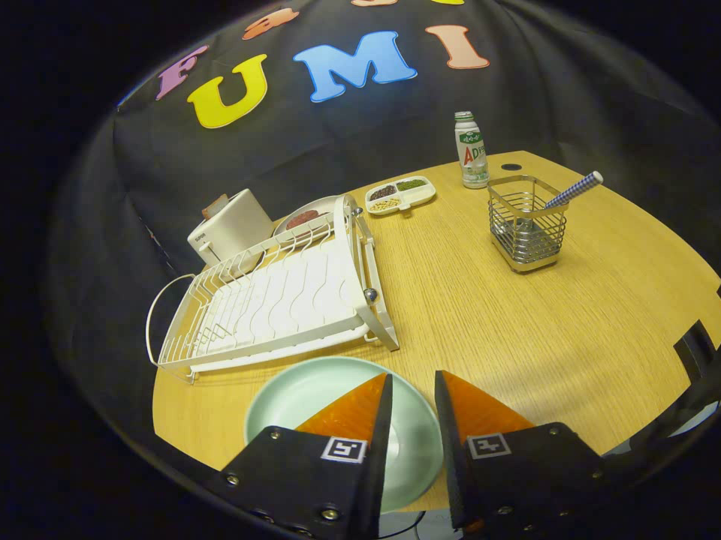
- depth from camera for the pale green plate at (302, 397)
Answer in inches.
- 8.5 inches
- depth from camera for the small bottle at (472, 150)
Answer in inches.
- 15.0 inches
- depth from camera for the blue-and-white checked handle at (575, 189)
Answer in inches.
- 6.3 inches
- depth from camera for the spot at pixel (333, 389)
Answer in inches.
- 8.3 inches
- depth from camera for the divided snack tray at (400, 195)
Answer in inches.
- 19.8 inches
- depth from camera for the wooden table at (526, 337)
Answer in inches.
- 7.2 inches
